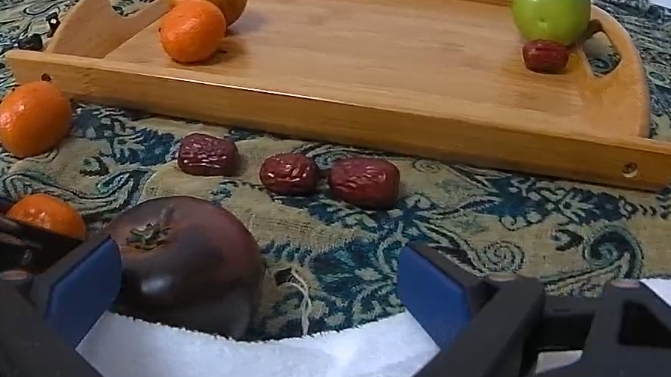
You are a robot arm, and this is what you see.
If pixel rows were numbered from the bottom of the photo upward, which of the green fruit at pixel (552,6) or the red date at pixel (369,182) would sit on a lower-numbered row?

the red date

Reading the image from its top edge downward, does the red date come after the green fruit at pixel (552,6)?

yes

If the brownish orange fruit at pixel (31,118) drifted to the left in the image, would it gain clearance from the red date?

yes

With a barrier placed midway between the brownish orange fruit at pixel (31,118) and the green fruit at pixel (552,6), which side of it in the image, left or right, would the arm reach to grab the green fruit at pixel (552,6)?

right

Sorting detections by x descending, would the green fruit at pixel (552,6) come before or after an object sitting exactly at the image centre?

before

